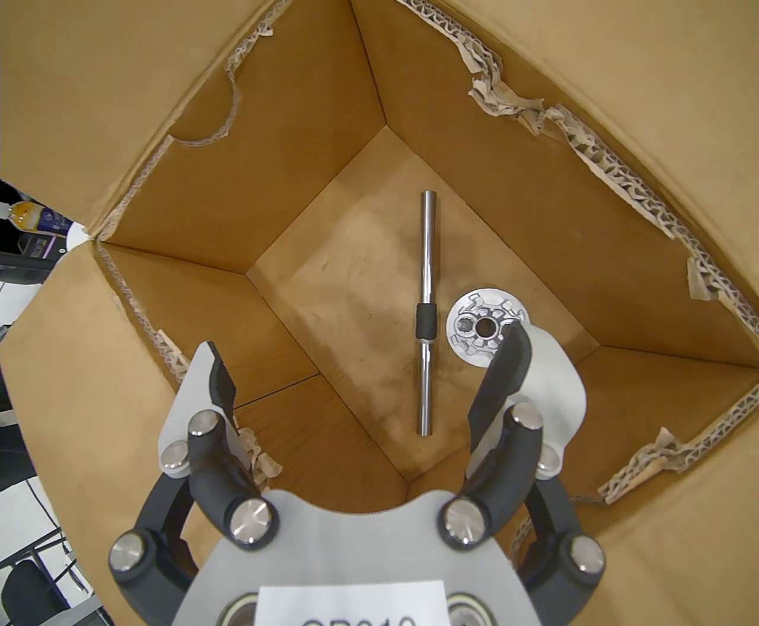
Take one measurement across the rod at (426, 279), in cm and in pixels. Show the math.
Real span ≈ 22.4 cm
Edges: (426, 191), (426, 436)
Span in pixels = 436 - 191 = 245 px
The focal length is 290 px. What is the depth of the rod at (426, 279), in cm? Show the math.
Distance = focal length * real span / span in pixels = 290 * 22.4 / 245 = 26.5 cm
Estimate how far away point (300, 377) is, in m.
0.271
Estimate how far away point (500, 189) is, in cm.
19.1
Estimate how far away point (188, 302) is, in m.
0.219
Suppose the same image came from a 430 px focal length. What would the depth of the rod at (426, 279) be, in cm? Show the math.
Distance = focal length * real span / span in pixels = 430 * 22.4 / 245 = 39.3 cm
